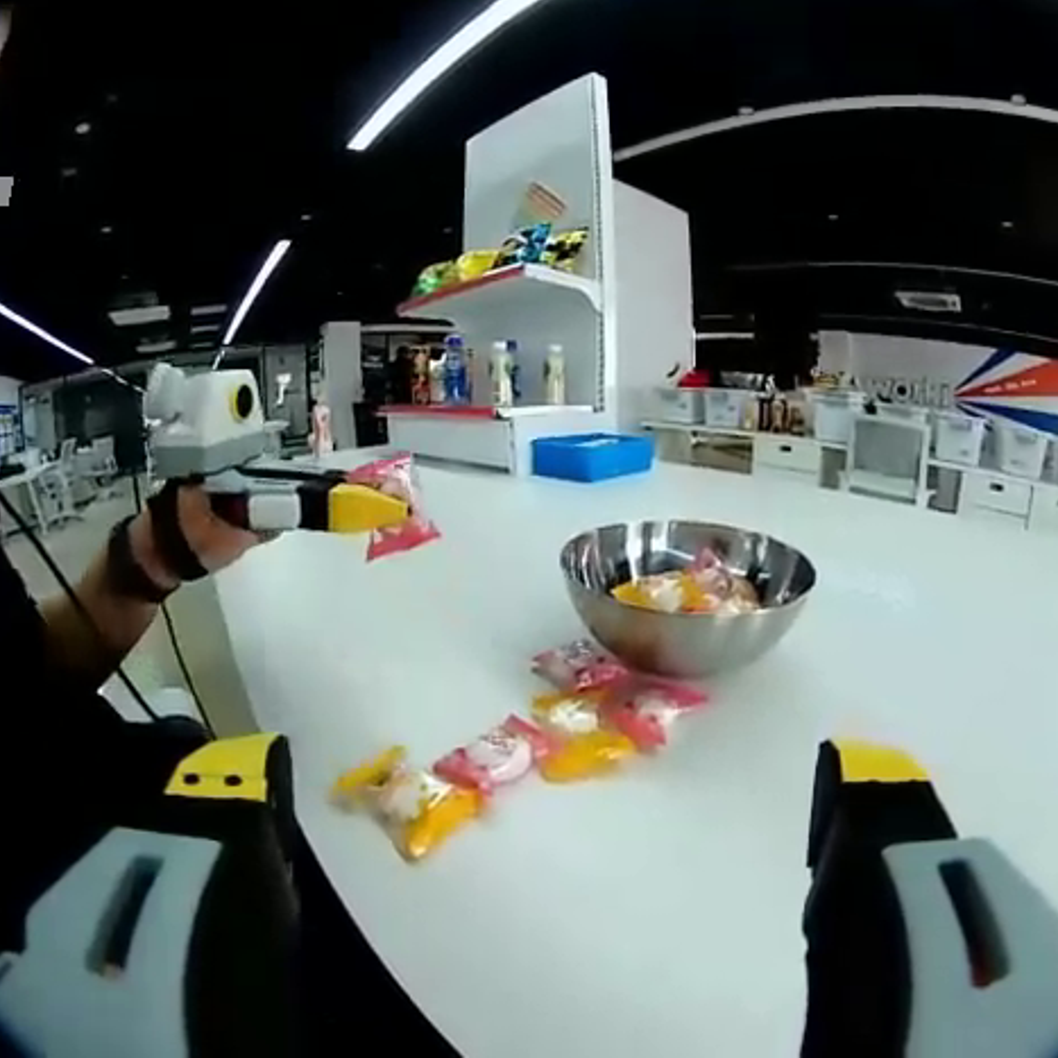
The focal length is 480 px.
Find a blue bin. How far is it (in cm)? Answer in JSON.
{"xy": [592, 458], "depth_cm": 107.8}
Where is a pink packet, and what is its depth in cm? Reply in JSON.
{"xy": [397, 517], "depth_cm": 27.4}
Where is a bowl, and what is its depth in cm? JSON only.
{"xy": [683, 590], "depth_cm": 36.1}
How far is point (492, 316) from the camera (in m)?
1.491
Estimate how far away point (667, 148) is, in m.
2.615
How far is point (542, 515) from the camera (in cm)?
82.6
